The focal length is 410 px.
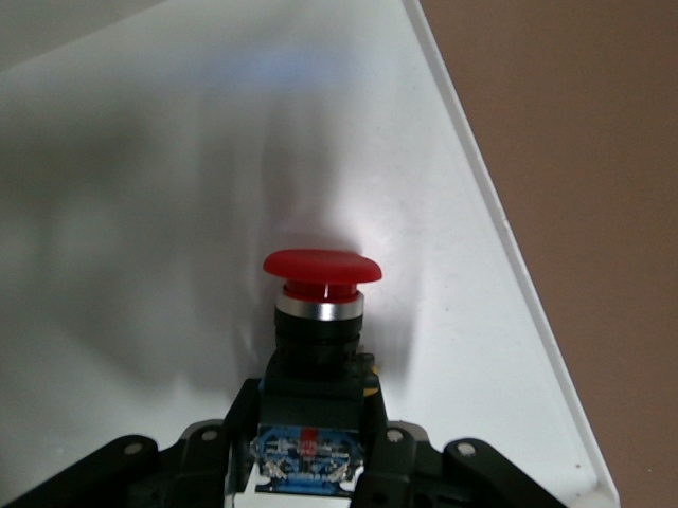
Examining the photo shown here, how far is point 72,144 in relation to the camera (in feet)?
0.48

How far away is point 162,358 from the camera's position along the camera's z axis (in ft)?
0.52

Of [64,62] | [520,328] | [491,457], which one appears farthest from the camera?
[520,328]

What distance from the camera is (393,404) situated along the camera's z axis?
0.562 ft

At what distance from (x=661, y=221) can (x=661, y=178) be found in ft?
0.06

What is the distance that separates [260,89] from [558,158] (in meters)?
0.12

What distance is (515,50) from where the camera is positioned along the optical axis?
0.529 feet

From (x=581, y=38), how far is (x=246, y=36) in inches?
5.19

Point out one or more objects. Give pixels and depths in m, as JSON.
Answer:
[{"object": "button", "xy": [321, 267], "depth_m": 0.136}, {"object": "white drawer floor", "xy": [139, 212], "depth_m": 0.151}]

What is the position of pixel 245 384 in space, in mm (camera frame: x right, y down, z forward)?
(-35, 47, 150)

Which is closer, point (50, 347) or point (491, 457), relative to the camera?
point (491, 457)

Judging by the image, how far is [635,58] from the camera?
0.17 m

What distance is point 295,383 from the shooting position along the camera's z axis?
13.5 centimetres

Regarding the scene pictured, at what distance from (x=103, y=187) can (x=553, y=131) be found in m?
0.18

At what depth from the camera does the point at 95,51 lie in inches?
5.64

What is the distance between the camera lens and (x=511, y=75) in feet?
0.53

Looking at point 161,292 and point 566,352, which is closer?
point 161,292

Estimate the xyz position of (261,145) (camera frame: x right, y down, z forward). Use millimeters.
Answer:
(-30, -41, 152)
